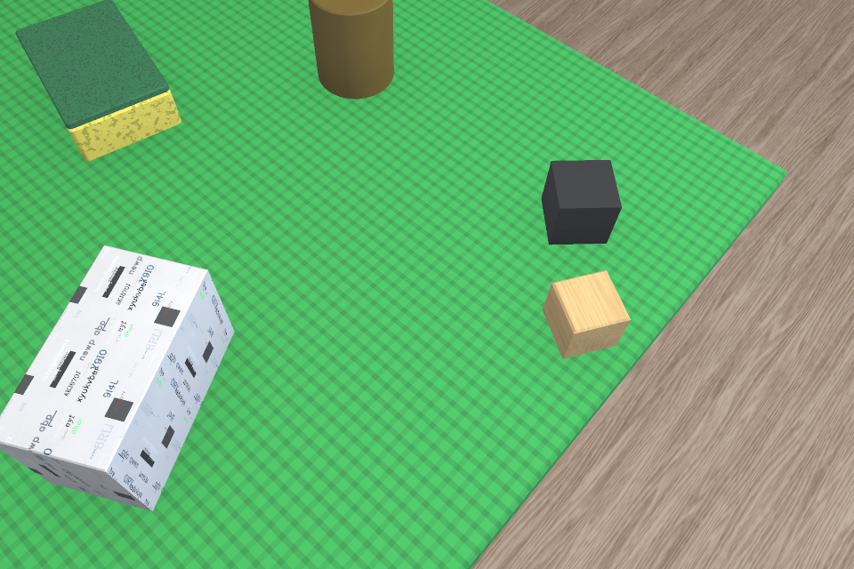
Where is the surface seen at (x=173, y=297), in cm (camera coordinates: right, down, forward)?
(-13.4, 0.7, 37.3)

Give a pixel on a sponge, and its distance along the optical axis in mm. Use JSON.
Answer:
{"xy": [100, 78], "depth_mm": 505}

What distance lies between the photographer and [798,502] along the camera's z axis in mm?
1162

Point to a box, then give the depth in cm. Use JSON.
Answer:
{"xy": [119, 379], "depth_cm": 34.8}

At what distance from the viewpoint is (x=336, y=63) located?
1.731ft

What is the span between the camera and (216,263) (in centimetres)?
47.2

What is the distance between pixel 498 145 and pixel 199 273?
0.254 metres

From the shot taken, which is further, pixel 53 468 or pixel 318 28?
pixel 318 28

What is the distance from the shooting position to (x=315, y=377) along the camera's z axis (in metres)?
0.431

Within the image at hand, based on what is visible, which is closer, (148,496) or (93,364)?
(93,364)

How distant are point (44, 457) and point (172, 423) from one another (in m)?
0.067

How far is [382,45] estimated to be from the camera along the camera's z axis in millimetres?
524

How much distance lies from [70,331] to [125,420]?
61mm

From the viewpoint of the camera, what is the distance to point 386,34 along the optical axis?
20.48 inches

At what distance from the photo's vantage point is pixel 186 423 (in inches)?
15.87

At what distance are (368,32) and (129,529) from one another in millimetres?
357

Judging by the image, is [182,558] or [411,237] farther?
[411,237]

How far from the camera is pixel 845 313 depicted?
135.6 centimetres

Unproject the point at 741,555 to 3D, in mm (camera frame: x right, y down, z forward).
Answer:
(497, 428, 1116)
